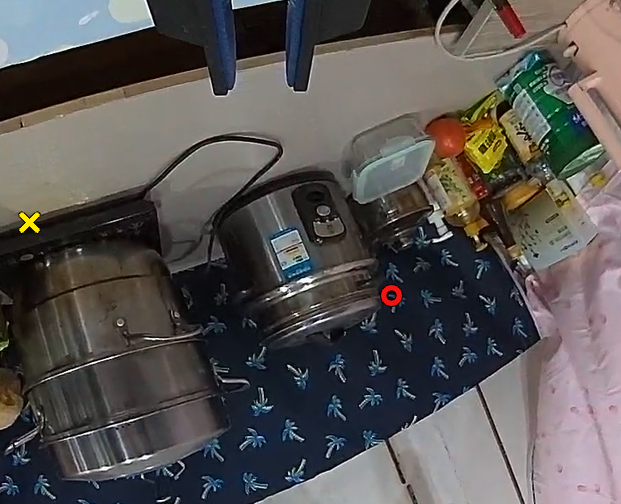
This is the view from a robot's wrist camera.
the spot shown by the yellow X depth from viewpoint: 62 cm
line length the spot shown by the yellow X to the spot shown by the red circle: 81 cm
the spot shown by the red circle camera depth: 116 cm
